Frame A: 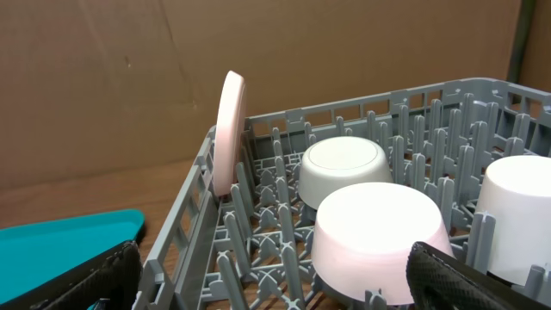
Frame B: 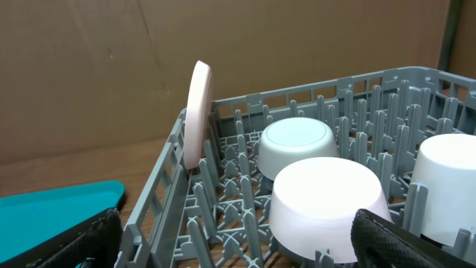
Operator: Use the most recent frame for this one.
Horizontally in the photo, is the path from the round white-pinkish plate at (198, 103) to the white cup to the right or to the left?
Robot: Right
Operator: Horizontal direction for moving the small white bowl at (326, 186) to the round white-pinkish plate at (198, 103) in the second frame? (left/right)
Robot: Left
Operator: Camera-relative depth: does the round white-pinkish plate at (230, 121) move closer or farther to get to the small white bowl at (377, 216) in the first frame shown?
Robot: Closer
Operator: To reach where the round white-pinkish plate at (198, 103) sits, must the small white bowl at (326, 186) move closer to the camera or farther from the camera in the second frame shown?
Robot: Farther
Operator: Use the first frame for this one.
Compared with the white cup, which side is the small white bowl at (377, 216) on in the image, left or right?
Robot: Left
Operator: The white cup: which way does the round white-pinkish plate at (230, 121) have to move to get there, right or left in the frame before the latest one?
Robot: Right
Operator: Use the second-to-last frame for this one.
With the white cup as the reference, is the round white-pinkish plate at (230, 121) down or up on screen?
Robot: Up
